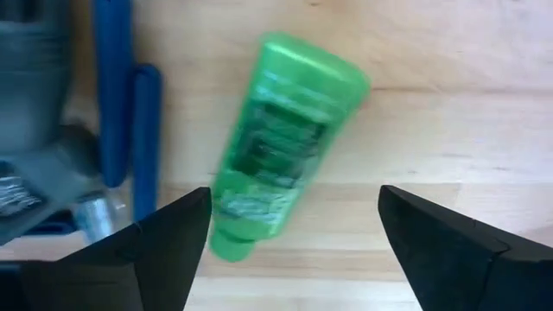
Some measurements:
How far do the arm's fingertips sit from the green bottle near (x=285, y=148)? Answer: 2.3 cm away.
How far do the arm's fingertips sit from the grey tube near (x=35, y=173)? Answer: 10.8 cm away.
